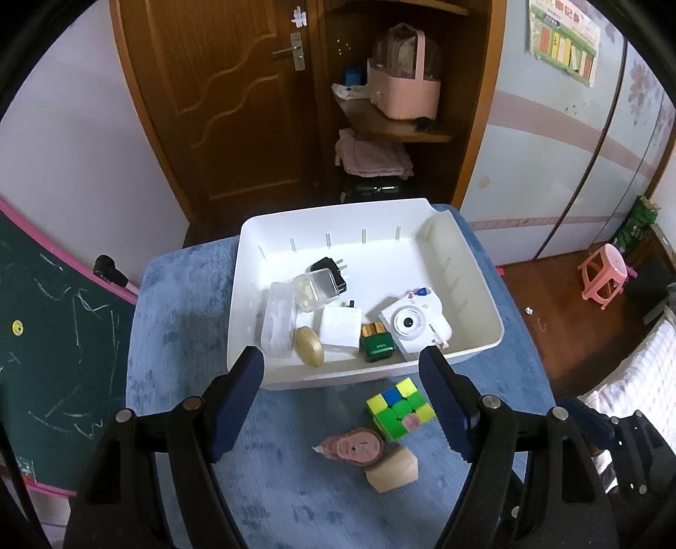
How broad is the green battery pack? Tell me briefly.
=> Somewhere near 3.9 cm.
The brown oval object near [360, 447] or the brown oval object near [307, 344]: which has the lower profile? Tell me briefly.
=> It's the brown oval object near [360, 447].
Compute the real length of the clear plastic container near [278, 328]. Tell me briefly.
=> I'd say 9.5 cm.
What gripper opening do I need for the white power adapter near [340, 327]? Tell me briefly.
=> 5.2 cm, roughly.
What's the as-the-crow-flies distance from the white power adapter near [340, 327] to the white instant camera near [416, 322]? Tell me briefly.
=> About 9.6 cm apart.
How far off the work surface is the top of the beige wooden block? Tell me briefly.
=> Its top is 2.5 cm up.
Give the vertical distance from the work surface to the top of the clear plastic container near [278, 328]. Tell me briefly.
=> It reaches 5.2 cm.
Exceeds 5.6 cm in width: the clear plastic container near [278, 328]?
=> No.
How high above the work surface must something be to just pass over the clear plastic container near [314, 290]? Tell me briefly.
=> Its top is 4.2 cm up.
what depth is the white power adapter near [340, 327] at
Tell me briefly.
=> Estimated at 32.2 cm.
